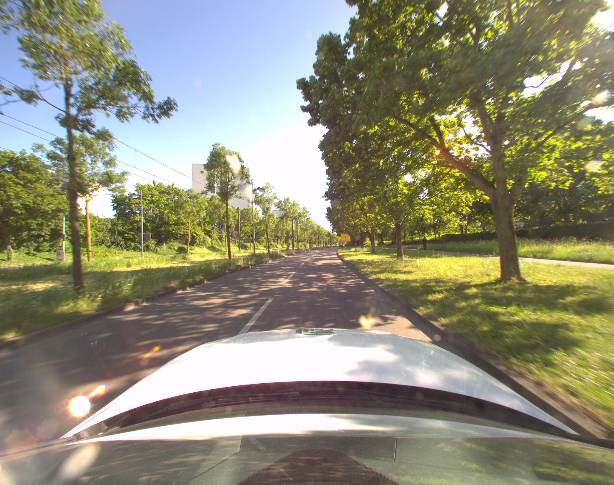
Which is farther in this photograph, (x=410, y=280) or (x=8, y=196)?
(x=8, y=196)

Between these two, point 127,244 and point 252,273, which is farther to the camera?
point 127,244

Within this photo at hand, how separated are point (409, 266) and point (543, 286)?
5379mm

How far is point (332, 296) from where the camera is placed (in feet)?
21.7

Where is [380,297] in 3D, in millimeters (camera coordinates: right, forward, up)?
(1899, 6350, -1534)

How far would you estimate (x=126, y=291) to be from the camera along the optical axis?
595 cm

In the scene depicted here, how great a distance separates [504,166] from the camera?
6.73 m

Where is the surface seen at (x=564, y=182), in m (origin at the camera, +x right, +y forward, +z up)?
(9.72, 8.82, 2.21)

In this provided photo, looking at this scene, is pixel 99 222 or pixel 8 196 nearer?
pixel 8 196

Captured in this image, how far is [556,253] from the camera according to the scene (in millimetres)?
13406

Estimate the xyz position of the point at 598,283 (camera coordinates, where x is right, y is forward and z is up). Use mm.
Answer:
(5708, 4572, -825)

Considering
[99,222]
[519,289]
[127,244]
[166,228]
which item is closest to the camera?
[519,289]

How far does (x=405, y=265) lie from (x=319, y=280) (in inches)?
189

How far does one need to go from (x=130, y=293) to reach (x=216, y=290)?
230cm

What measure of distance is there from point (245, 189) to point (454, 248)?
2200cm

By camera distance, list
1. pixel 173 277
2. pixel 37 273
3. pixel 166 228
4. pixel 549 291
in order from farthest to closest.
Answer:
1. pixel 166 228
2. pixel 37 273
3. pixel 173 277
4. pixel 549 291

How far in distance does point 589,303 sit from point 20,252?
4027 cm

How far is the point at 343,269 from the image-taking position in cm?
1319

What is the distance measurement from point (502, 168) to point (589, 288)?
12.1 feet

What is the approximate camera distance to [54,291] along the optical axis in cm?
481

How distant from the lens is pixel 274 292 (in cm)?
728

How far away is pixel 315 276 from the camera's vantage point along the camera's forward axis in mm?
10572

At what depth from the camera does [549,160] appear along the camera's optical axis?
20.4 feet
